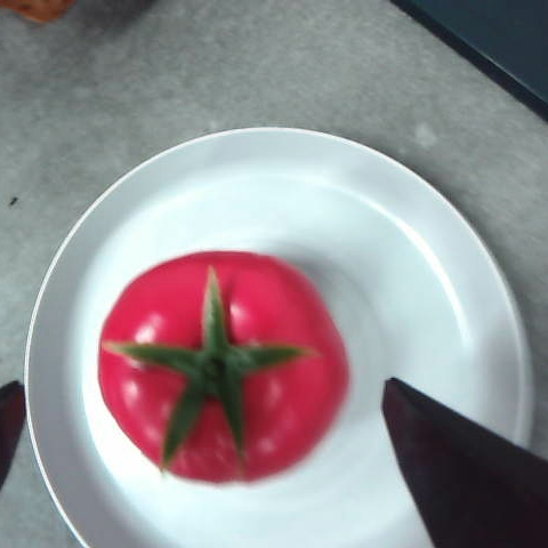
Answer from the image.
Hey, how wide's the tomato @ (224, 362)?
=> approx. 7.5 centimeters
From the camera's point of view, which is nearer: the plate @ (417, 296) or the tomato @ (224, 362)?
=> the tomato
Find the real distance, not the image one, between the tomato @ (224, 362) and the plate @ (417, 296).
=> approx. 9.1 centimeters
